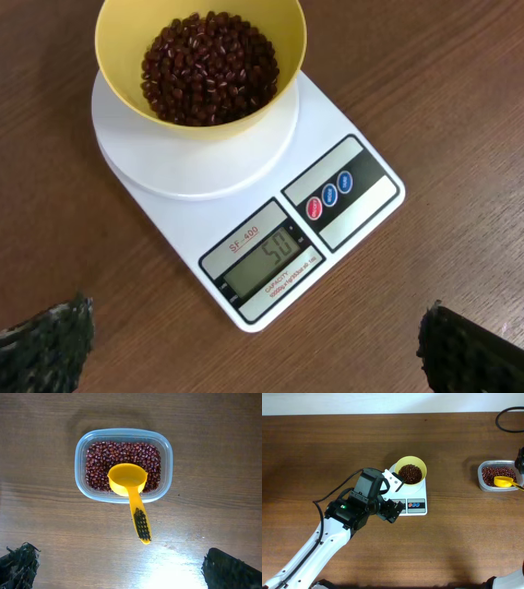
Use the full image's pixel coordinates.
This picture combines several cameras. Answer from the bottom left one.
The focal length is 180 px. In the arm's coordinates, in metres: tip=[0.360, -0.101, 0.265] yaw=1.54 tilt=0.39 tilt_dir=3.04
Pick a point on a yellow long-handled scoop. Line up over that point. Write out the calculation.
Yellow long-handled scoop: pixel (128, 479)
Going straight down, the gripper lands at: (119, 502)
Gap right in the image ≈ 0.014 m
Gap up in the image ≈ 0.045 m
Image right, in the arm's axes = (cos(yaw), sin(yaw)) = (cos(1.54), sin(1.54)) = (0.031, 1.000)
Image up, in the arm's axes = (-sin(yaw), cos(yaw)) = (-1.000, 0.031)
Move = gap right × image right + gap up × image up = 0.014 × (0.031, 1.000) + 0.045 × (-1.000, 0.031) = (-0.045, 0.015) m
New position = tip + move = (0.360, -0.101) + (-0.045, 0.015) = (0.315, -0.086) m
Distance to move = √((-0.045)² + 0.015²) = 0.047 m
Lined up to begin with (within 0.02 m)? 0.047 ≥ 0.02, so no
